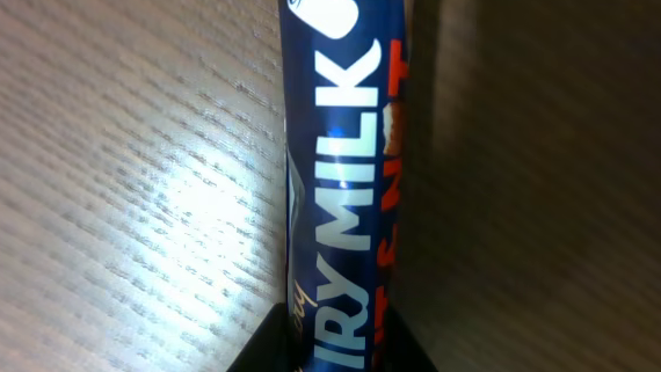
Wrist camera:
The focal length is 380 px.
Pick the nearer of the spot at (139,247) and the spot at (353,308).
the spot at (353,308)
Pick the nearer of the spot at (160,279) and the spot at (319,8).
the spot at (319,8)
Tell me if the spot at (482,82) is nearer to the camera than 46 millimetres.
no
I want to know how far the spot at (536,1) is from the camera. Answer in mm. Roughly is fine.
78 millimetres
distance from the spot at (536,1) to the spot at (454,132)? Answer in mm. Roughly is fine.
31 millimetres
